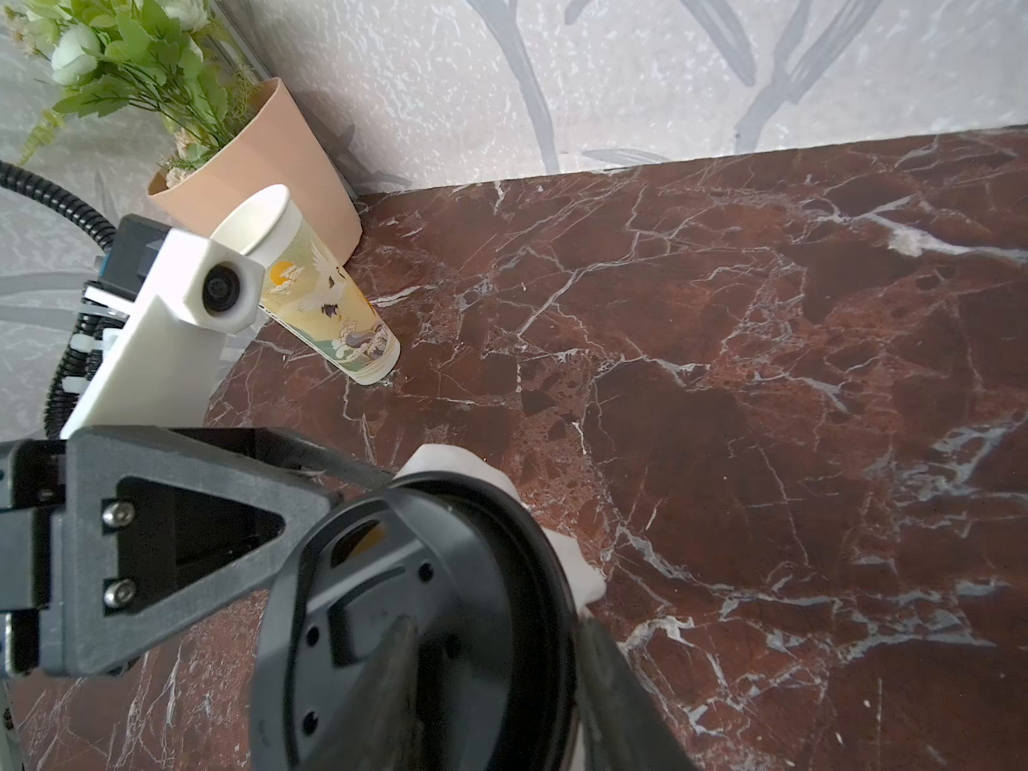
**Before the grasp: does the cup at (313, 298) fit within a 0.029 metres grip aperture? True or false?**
false

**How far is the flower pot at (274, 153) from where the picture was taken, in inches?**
19.1 inches

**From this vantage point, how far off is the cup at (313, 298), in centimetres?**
36.0 centimetres

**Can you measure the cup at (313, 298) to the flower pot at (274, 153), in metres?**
0.236 metres

